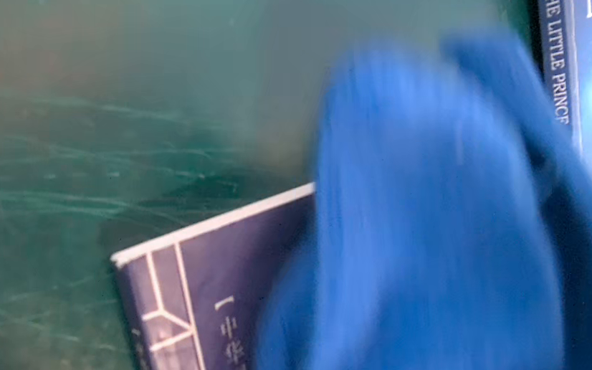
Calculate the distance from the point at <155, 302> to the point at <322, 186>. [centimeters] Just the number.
4.2

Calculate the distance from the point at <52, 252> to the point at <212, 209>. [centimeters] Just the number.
3.3

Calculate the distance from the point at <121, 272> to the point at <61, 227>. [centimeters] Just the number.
1.3

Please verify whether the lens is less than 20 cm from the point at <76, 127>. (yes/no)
yes

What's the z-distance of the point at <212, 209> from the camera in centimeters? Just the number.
9.6

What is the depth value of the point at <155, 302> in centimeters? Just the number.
8.3

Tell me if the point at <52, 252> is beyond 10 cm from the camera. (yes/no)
no

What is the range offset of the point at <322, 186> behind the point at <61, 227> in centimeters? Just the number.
3.0

